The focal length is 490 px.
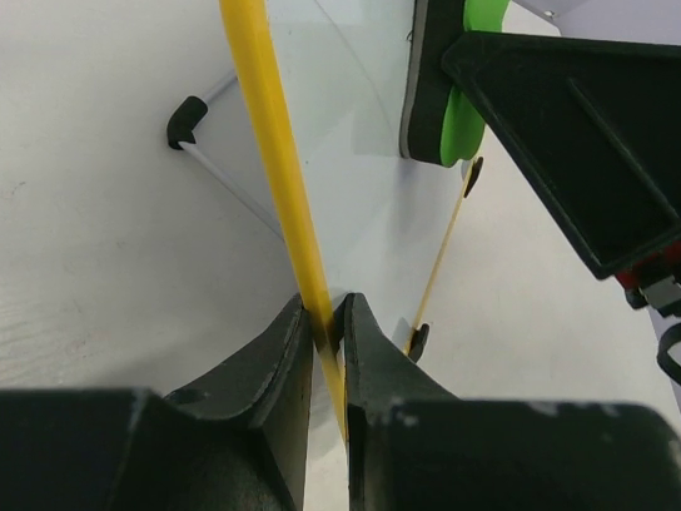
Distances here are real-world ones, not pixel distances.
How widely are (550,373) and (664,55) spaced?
357 mm

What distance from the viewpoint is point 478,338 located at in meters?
0.358

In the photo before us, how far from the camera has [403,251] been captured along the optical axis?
202 millimetres

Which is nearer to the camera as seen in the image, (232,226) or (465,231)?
(232,226)

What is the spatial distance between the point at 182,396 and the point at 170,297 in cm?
13.4

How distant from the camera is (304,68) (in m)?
0.097

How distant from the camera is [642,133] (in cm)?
12.9

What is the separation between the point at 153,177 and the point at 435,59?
0.409 ft

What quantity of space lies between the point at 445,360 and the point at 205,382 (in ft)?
0.852

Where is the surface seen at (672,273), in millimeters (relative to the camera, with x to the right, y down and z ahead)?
(89, 5, 129)

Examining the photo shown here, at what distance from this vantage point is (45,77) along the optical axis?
0.605ft

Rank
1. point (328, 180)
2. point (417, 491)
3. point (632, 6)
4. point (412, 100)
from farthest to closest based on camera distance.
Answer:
point (632, 6), point (412, 100), point (328, 180), point (417, 491)

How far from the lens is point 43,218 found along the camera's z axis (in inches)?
6.81

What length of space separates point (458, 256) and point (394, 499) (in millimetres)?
346

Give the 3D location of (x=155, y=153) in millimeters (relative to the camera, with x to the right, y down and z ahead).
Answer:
(-79, -43, 209)

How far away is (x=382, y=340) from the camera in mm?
103

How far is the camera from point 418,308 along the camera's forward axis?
257 millimetres

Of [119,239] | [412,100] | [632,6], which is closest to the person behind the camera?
[412,100]

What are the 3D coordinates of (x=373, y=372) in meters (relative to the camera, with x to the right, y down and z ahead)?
(0.006, 0.020, 0.085)

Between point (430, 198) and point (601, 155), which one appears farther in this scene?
point (430, 198)

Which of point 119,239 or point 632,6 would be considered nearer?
point 119,239

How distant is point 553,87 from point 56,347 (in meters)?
0.178

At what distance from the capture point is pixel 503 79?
0.467ft
